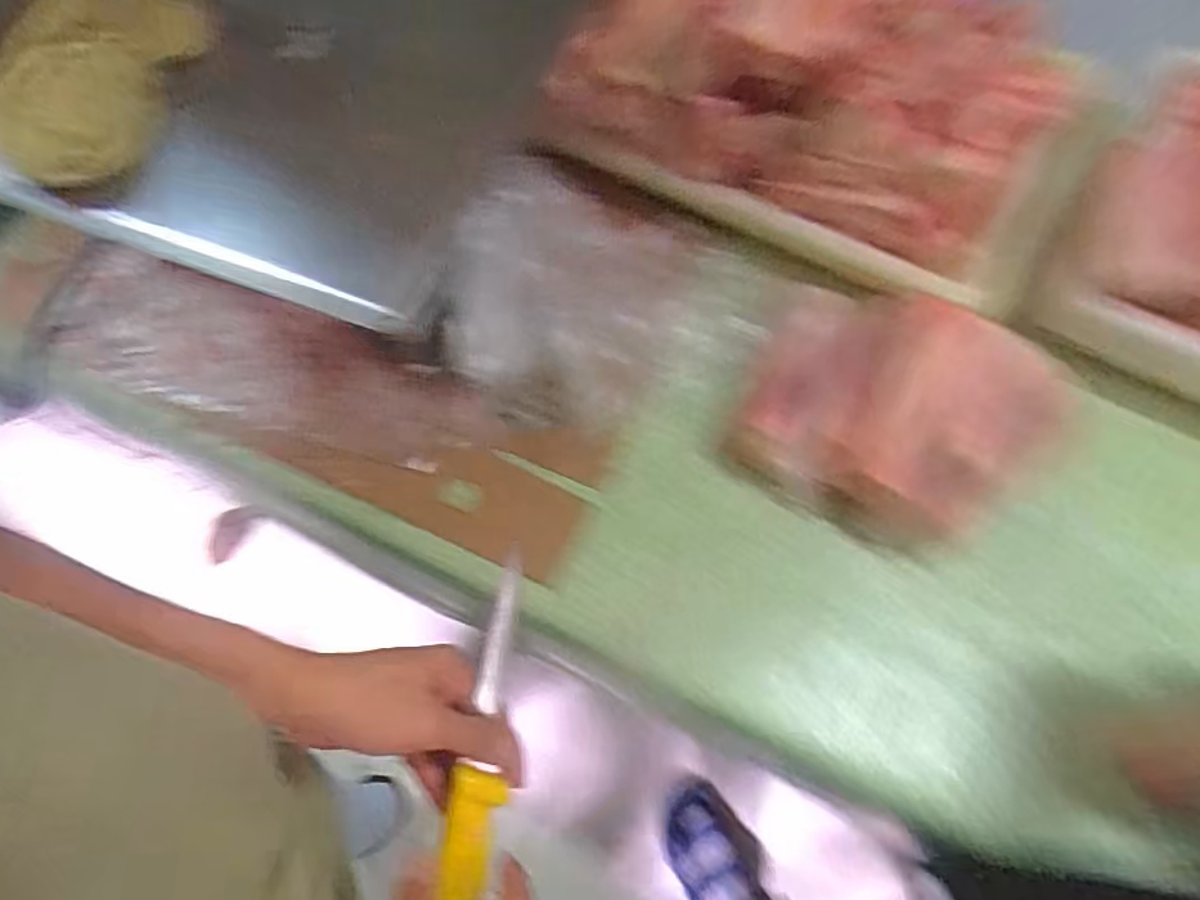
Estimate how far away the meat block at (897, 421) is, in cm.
69.6
